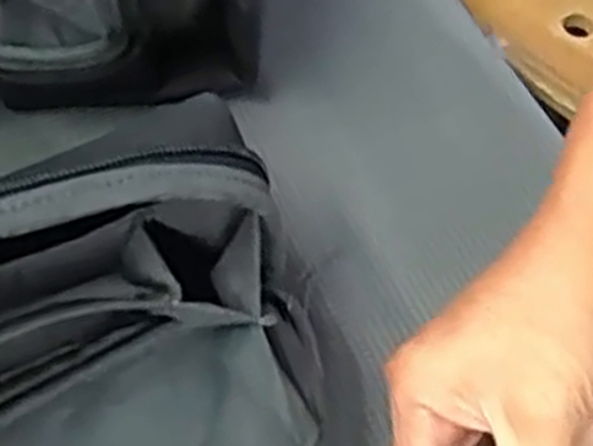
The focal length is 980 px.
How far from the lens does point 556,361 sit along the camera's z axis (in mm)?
278

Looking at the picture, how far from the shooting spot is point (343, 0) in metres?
0.464

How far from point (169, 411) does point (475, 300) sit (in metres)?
0.113

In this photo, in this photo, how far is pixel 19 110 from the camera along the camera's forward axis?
0.435m

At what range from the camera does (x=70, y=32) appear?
39.4 cm

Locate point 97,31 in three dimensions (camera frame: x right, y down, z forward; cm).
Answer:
(-8.0, -7.7, 39.0)

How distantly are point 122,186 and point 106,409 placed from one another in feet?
0.330

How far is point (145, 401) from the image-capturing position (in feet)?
1.119

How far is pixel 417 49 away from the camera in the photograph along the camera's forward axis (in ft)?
1.562

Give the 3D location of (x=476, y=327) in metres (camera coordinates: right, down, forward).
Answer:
(0.053, 0.030, 0.292)

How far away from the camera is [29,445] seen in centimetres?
33.3

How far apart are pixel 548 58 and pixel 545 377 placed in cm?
51.7

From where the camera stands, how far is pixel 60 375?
0.321 meters

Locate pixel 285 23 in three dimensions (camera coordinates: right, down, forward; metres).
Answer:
(-0.005, -0.092, 0.447)

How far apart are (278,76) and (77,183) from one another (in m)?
0.192

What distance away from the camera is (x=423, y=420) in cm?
29.4
